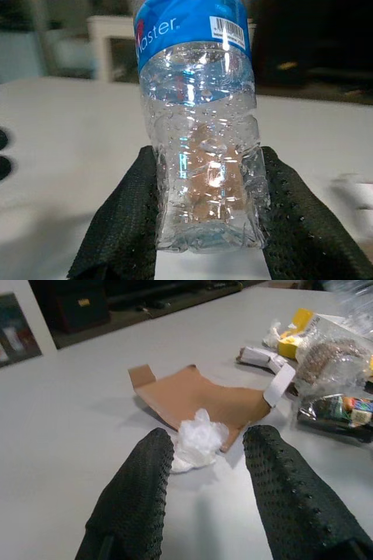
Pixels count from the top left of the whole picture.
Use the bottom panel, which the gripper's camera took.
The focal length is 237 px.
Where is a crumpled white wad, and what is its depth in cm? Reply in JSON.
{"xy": [198, 440], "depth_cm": 24.9}
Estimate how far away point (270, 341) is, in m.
0.49
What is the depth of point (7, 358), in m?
0.91
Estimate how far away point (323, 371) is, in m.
0.33
